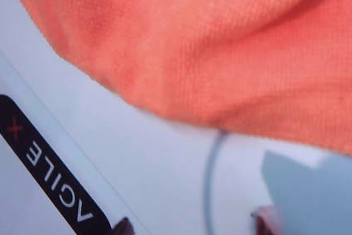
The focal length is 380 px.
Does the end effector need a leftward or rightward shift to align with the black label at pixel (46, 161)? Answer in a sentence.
Measured against the claw, the black label at pixel (46, 161) lies left.
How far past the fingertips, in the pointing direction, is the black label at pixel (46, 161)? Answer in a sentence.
For the fingertips to be even with the black label at pixel (46, 161), the arm must advance 9.9 cm.
